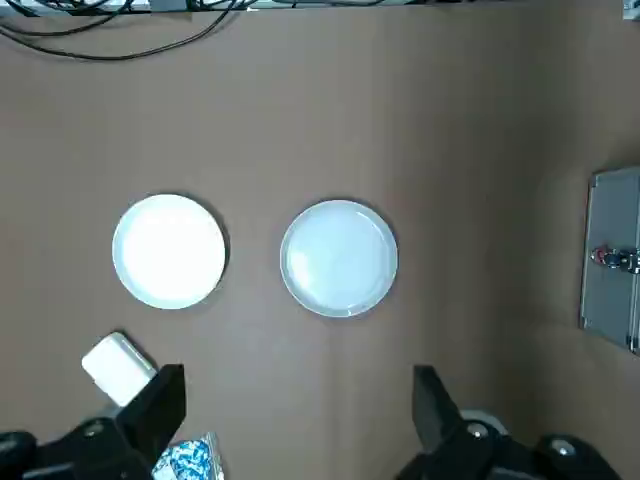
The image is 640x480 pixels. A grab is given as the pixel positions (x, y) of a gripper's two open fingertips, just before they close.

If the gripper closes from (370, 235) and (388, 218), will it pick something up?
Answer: Yes

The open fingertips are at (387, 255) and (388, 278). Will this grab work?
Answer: No

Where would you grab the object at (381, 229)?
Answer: [[275, 264], [310, 261]]

